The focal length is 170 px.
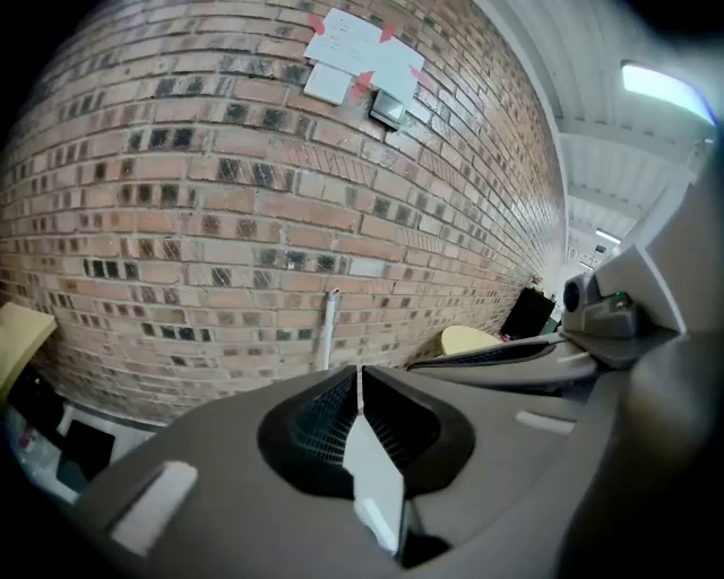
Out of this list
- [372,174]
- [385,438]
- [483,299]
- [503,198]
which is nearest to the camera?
[385,438]

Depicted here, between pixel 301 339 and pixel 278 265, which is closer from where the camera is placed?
pixel 278 265

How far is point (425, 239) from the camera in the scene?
0.566 meters

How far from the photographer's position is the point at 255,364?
488 millimetres

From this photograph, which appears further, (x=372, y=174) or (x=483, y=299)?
(x=483, y=299)

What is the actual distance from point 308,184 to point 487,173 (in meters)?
0.744

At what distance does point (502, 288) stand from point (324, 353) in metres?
1.489

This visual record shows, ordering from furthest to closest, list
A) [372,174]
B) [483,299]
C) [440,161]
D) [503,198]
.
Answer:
[483,299], [503,198], [440,161], [372,174]

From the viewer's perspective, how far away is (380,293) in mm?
587

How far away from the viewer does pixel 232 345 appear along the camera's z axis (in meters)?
0.423

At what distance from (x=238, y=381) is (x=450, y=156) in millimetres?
1075

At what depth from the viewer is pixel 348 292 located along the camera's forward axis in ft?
1.726

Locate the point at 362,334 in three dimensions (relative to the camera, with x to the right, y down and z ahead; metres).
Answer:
(-0.002, 0.179, 0.643)

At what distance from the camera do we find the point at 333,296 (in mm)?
500

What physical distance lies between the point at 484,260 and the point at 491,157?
534mm

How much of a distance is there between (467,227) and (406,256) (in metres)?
0.350

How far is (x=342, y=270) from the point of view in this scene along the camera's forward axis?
481 millimetres

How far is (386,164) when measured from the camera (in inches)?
15.33

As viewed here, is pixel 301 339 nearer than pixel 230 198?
No

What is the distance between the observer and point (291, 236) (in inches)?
14.94

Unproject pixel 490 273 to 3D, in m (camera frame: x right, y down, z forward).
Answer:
(0.819, -0.095, 0.950)

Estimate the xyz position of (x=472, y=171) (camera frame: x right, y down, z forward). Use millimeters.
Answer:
(425, -455, 522)

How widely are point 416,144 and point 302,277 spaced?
49.9cm
